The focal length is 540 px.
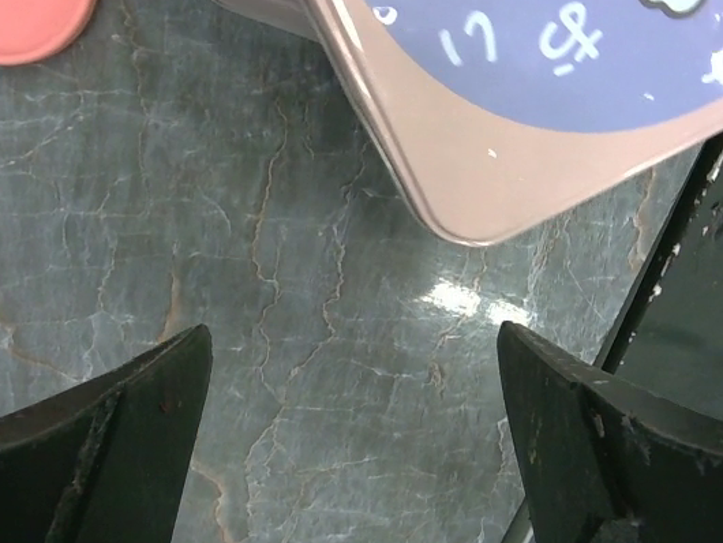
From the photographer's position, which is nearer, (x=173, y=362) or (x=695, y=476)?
(x=695, y=476)

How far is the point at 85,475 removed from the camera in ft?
0.27

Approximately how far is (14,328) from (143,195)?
0.263ft

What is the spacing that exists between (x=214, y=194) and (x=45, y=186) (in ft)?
0.21

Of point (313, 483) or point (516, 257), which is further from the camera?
point (313, 483)

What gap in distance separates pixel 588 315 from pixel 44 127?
0.23 metres

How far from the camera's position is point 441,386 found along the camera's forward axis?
236 millimetres

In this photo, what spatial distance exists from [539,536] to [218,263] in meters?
0.15

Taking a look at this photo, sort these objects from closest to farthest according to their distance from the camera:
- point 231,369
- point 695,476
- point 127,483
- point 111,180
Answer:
point 695,476, point 127,483, point 111,180, point 231,369

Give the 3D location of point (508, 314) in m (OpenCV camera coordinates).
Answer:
(0.063, 0.018, 0.230)

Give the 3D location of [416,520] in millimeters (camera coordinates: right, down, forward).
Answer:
(26, 118, 252)

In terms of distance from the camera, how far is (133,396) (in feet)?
0.32

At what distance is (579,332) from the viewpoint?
23.3cm

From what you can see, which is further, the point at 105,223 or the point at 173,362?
the point at 105,223

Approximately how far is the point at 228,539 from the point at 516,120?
23.1 centimetres

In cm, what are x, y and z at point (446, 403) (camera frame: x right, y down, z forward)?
(3.8, 5.9, 23.8)

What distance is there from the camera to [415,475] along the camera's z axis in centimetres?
24.6

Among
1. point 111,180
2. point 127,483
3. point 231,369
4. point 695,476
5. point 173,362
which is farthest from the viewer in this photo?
point 231,369

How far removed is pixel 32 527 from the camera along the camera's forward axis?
0.222ft

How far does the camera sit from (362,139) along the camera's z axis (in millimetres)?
209

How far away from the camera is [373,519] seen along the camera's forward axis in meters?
0.25

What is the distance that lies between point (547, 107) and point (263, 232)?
0.13 metres

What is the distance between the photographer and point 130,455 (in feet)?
0.32
